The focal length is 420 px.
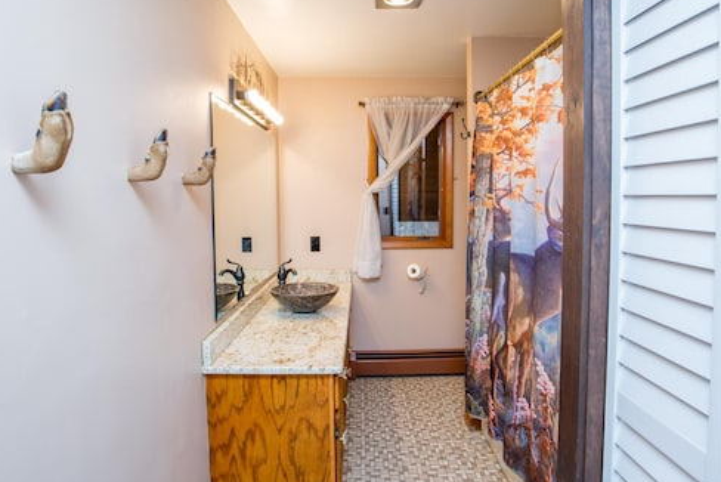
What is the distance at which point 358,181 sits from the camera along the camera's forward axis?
3284mm

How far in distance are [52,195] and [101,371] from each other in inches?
17.4

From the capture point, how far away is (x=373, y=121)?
125 inches

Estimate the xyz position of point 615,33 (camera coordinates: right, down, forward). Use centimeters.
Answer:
(53, -43, 84)

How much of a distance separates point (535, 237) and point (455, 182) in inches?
65.5

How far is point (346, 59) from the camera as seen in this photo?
2767 mm

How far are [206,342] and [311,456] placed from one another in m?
0.63

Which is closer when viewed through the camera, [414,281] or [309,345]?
[309,345]

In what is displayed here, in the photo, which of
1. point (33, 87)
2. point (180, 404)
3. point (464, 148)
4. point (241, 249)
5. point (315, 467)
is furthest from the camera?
point (464, 148)

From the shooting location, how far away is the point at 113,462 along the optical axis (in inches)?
43.3

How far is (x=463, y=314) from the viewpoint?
339 cm

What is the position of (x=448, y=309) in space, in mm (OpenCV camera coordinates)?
(714, 545, 3396)

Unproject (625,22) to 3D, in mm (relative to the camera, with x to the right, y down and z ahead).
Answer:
(539, -443, 820)

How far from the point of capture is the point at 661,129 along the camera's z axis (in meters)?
0.74

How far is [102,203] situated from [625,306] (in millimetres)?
1197

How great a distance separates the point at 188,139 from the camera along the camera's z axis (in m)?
1.55

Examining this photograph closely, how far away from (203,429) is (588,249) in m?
1.55

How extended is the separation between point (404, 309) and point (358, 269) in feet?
1.67

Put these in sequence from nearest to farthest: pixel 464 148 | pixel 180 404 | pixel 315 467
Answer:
1. pixel 180 404
2. pixel 315 467
3. pixel 464 148

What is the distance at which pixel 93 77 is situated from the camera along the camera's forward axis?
3.24 ft

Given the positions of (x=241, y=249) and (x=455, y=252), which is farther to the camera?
(x=455, y=252)

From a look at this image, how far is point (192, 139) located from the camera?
62.7 inches

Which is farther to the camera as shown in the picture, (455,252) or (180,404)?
(455,252)
